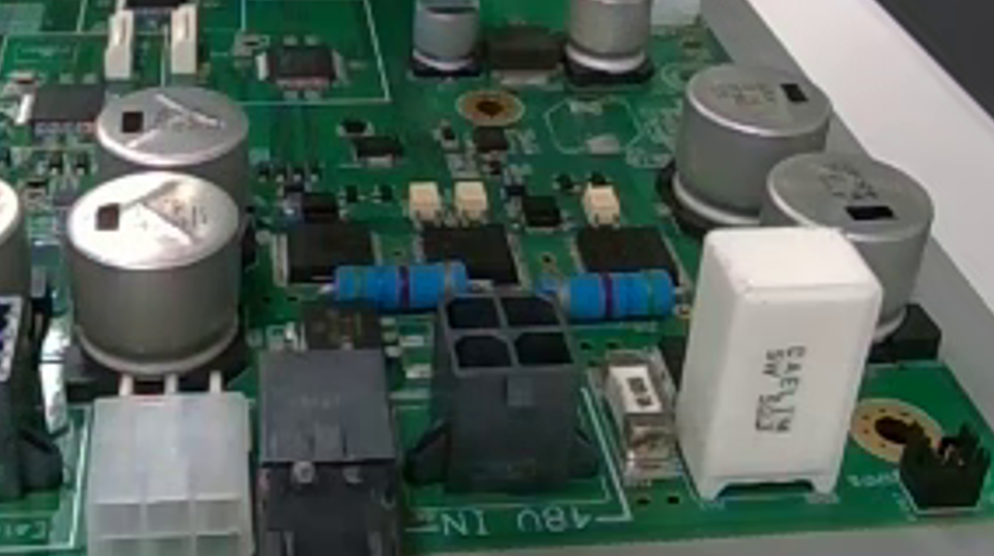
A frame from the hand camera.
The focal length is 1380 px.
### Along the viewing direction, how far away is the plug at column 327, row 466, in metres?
0.117 m

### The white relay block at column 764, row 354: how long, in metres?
0.026 m

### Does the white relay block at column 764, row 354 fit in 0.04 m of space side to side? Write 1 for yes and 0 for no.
1

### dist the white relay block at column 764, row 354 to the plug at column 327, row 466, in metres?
0.041 m

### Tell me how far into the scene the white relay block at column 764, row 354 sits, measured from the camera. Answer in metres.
0.124 m

